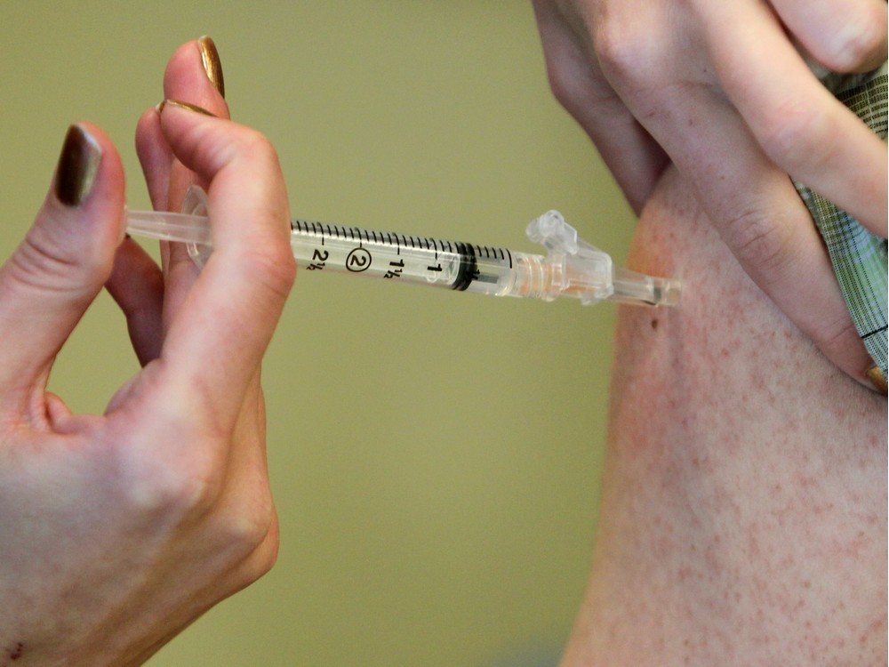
the syringe barrel at [401, 257] aperture needed (centimeters) ... 1.1
depth at the syringe barrel at [401, 257] (centimeters) ... 28.5
